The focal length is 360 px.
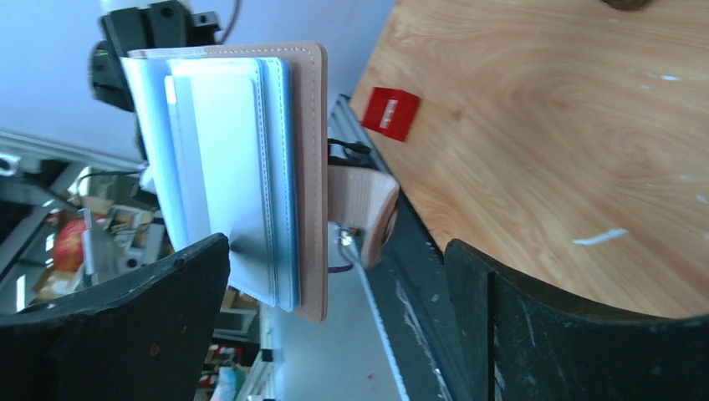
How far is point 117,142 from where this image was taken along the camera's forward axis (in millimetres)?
733

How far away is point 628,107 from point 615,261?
10.3cm

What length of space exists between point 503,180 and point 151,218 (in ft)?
2.63

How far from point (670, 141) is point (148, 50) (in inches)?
11.25

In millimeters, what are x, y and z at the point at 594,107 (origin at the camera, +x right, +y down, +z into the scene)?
(177, -66, 257)

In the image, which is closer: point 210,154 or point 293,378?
point 210,154

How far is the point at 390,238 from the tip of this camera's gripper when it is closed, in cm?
32.2

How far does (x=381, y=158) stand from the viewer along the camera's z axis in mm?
545

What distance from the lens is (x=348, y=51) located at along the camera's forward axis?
28.58 inches

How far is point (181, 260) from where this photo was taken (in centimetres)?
11.3

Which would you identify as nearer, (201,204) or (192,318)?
(192,318)

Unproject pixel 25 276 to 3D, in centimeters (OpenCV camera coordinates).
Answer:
(-350.2, 83.5, 382.1)

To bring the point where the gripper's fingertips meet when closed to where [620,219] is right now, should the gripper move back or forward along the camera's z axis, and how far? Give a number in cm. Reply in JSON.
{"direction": "forward", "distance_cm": 7.5}

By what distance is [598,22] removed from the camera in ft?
0.89

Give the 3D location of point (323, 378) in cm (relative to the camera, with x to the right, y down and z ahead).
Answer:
(-4.2, 27.2, 53.8)

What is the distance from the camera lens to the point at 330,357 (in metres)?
0.53

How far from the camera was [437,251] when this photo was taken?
14.95 inches

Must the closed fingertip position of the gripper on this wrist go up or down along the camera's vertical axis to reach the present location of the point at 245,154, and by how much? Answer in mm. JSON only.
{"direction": "up", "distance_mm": 34}

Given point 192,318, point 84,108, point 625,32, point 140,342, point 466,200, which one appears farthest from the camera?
point 84,108

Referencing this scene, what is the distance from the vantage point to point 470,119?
1.246ft

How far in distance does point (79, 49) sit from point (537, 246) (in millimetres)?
780

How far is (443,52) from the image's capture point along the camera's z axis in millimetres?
456

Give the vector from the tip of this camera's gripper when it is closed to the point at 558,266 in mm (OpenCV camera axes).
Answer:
(154, 31, 105)

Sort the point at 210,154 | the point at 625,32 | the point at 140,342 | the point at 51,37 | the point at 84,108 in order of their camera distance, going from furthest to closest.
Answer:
the point at 84,108
the point at 51,37
the point at 625,32
the point at 210,154
the point at 140,342

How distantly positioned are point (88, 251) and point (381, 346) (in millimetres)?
565

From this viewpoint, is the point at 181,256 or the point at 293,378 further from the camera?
the point at 293,378

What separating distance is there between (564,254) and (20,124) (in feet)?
3.00
